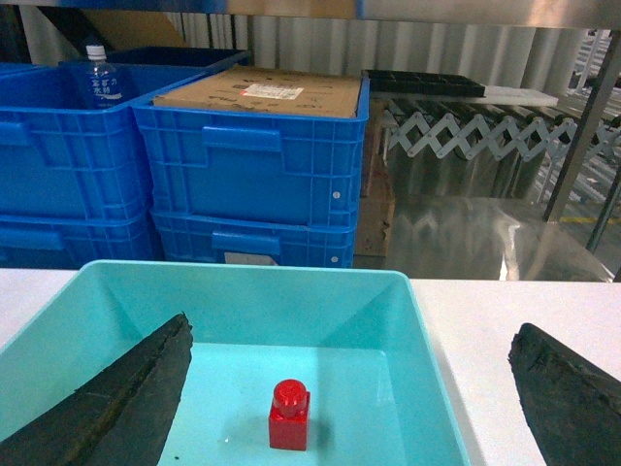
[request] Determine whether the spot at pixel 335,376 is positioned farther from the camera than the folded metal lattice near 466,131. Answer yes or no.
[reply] no
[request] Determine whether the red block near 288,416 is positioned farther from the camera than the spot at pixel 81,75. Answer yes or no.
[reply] no
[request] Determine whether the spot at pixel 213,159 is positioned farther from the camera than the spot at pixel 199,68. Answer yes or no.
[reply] no
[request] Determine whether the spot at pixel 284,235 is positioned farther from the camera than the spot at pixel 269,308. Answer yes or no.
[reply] yes
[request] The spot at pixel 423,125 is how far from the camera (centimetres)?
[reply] 140.6 cm
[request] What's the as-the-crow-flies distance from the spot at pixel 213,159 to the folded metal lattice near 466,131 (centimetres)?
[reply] 114.3 cm
